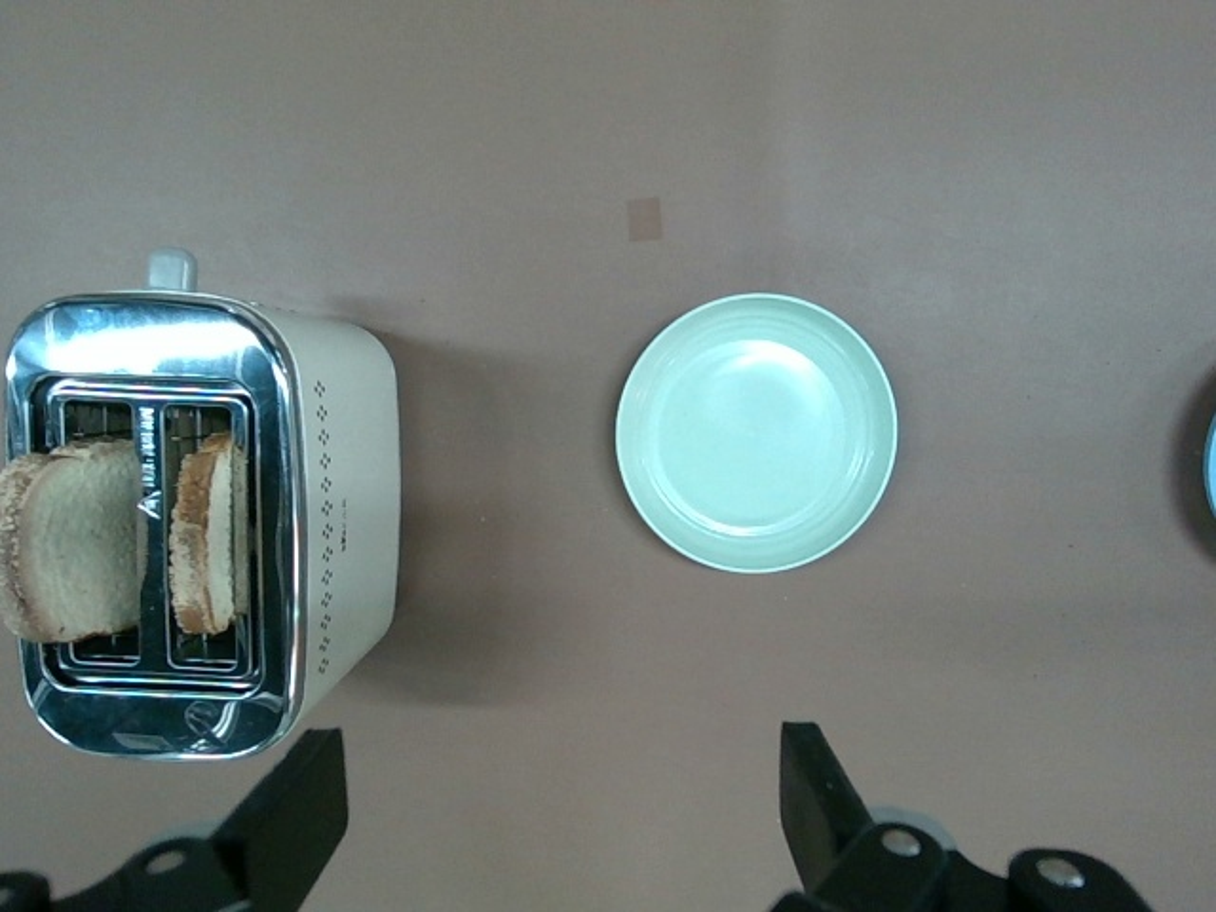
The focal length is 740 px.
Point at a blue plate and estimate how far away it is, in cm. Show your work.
Position in the image: (757, 428)
Edges: (616, 434), (895, 434)
Apparent span = 895 - 616 = 279 px
Real span ~ 20.0 cm
Depth = focal length * real span / apparent span = 740 * 20.0 / 279 = 53.0 cm
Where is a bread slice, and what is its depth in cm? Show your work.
Position in the image: (69, 502)
Edges: (72, 445), (72, 641)
Apparent span = 641 - 445 = 196 px
Real span ~ 9.8 cm
Depth = focal length * real span / apparent span = 740 * 9.8 / 196 = 37.0 cm
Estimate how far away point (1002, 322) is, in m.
0.534
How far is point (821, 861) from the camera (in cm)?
11.9
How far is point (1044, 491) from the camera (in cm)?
54.7
